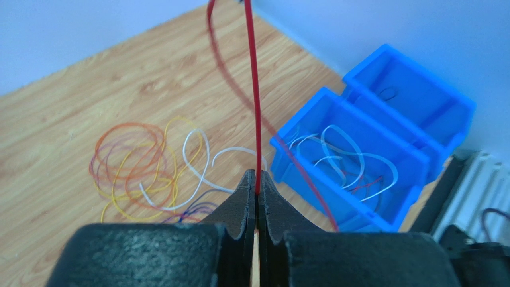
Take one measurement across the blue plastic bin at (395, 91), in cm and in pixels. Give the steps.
Physical size ≈ 24.2 cm
Edges: (367, 57), (455, 147)
Size in pixels = √((455 − 367)² + (147 − 57)²) = 126 px
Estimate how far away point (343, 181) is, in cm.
48.2
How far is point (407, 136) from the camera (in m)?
0.441
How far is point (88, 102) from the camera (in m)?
0.499
